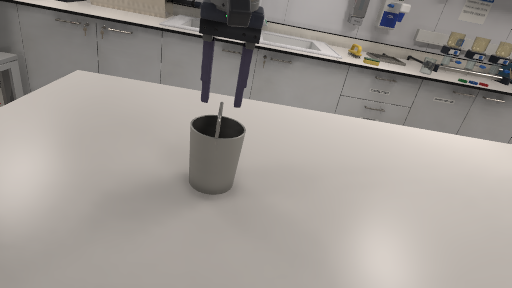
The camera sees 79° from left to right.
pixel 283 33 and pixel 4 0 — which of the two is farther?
pixel 283 33

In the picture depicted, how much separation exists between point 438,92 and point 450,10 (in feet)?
2.678

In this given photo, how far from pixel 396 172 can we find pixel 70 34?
2013 mm

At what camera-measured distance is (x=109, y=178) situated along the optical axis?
1.688 ft

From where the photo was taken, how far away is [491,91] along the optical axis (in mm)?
2015

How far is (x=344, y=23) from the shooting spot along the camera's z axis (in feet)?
7.982

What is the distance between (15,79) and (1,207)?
6.397ft

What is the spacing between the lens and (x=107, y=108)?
74.6cm

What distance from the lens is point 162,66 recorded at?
198.1 cm

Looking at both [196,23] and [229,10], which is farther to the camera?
[196,23]

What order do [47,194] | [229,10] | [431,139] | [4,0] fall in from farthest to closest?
[4,0]
[431,139]
[47,194]
[229,10]

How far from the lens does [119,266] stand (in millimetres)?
372

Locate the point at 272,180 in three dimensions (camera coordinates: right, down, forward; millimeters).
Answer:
(32, 71, 597)

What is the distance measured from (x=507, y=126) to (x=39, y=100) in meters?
2.698

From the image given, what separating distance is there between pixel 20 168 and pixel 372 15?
8.287 feet

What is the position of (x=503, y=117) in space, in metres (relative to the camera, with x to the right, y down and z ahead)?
(1.716, -0.184, 2.142)

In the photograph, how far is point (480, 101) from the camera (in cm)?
208.8

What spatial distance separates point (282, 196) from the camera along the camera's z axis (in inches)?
21.93

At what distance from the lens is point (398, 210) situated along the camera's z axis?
0.584m

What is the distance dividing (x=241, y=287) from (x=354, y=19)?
93.25 inches

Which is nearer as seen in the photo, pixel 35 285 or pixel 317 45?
pixel 35 285

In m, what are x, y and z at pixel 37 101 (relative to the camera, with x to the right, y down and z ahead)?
(-0.504, -0.098, 0.713)

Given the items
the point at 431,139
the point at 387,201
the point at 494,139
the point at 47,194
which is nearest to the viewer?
the point at 47,194
